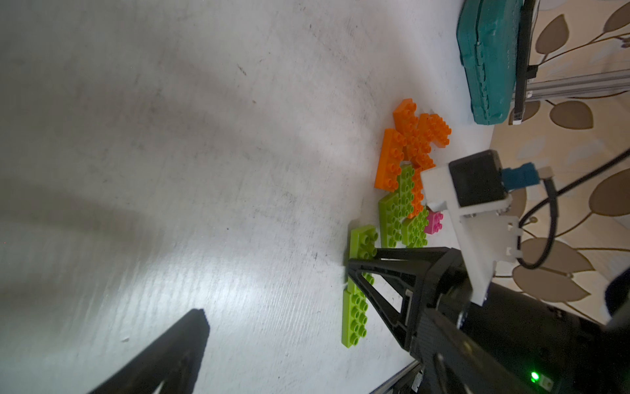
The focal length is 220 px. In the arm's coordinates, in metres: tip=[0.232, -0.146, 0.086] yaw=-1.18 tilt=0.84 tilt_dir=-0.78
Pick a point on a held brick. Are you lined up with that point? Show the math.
Held brick: pixel (363, 242)
Spot straight below the gripper: (234, 263)
Offset right in the image ≈ 0.127 m
Offset up in the image ≈ -0.015 m, after correcting for the viewing angle (in raw pixels, the point is above the landing spot)
Image right, in the arm's axes = (cos(yaw), sin(yaw)) = (cos(-1.18), sin(-1.18)) = (0.381, -0.925)
Image up, in the arm's axes = (-sin(yaw), cos(yaw)) = (0.925, 0.381)
Move = offset right × image right + offset up × image up = 0.127 × (0.381, -0.925) + (-0.015) × (0.925, 0.381) = (0.035, -0.123) m
Goal = tip + move = (0.232, -0.146) + (0.035, -0.123) = (0.267, -0.269) m
Length of the move = √(0.035² + (-0.123)²) = 0.128 m
Lined up (within 0.02 m)? 0.128 ≥ 0.02, so no
